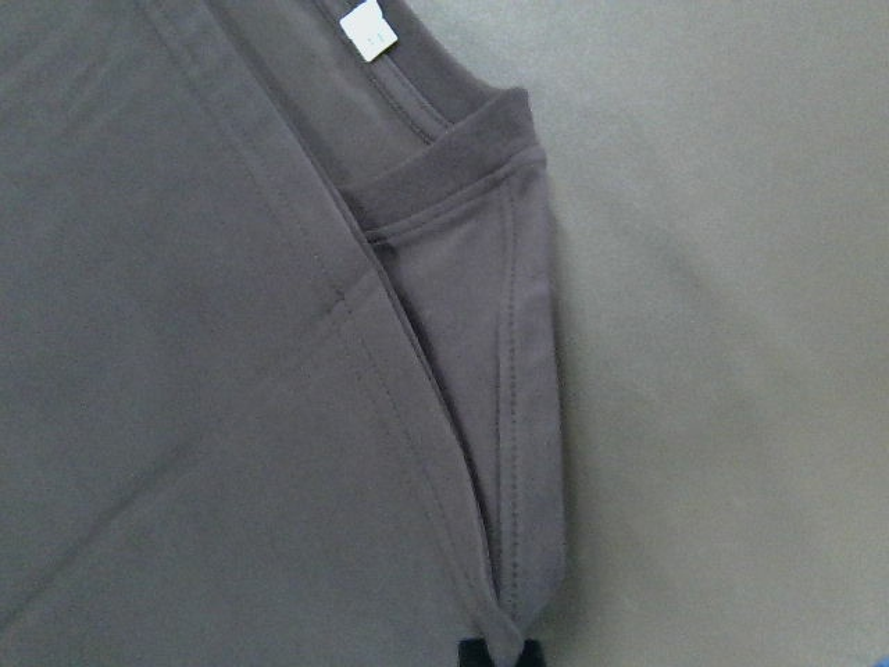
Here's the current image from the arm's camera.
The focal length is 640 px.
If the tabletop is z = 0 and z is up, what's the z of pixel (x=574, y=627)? 0.0 cm
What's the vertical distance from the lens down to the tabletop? 19.7 cm
